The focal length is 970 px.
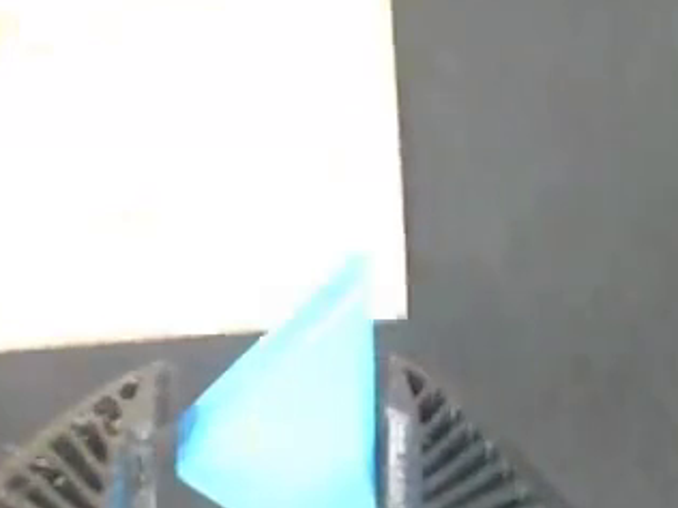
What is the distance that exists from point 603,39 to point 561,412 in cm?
8.1

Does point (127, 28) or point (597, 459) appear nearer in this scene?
point (127, 28)

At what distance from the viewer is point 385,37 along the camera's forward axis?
17.5 centimetres

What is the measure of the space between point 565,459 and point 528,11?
0.100 m

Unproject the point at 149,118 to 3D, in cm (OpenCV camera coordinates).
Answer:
(-3.4, -2.4, 17.5)

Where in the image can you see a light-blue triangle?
[299, 442]

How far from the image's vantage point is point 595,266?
20.1 cm

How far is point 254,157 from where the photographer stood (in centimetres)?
18.1

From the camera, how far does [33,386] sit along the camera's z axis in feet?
0.648

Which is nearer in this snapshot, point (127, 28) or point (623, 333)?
point (127, 28)

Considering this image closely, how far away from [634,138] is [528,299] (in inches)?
1.48

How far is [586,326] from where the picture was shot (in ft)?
0.679

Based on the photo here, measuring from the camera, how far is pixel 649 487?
0.227 meters

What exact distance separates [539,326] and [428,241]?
0.032 metres

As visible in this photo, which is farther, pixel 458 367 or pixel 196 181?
pixel 458 367

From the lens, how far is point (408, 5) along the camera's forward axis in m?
0.176

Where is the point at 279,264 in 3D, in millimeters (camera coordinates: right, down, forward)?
(-11, 2, 189)

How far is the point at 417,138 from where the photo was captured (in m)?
0.186
